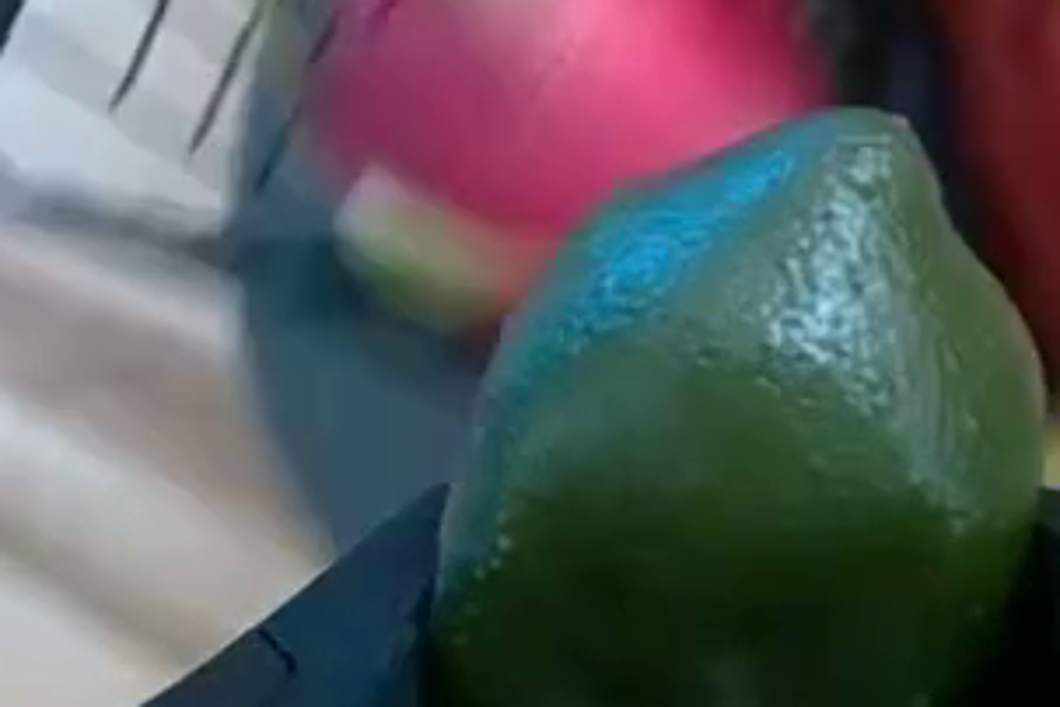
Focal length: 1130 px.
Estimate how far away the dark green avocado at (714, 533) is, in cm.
8.1
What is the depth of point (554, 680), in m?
0.077
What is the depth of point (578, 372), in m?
0.078
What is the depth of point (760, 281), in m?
0.077
